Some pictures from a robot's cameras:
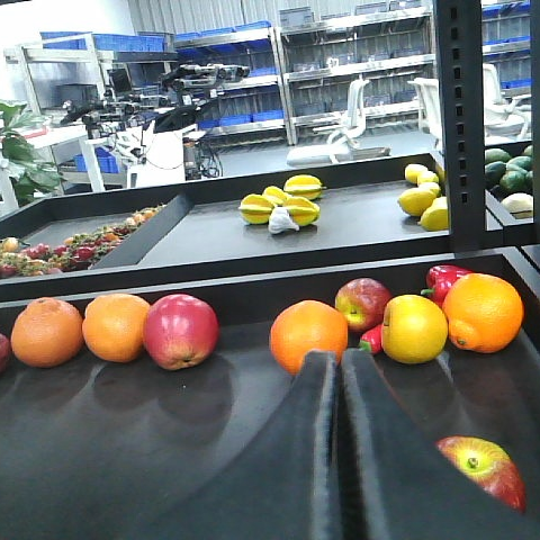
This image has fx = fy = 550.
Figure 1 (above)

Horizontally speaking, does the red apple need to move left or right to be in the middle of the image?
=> Left
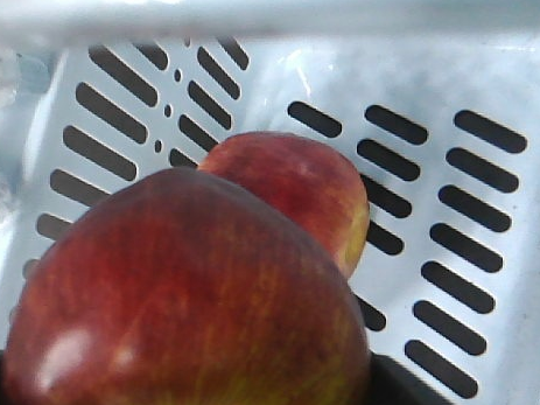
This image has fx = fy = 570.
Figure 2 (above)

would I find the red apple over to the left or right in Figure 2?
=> Left
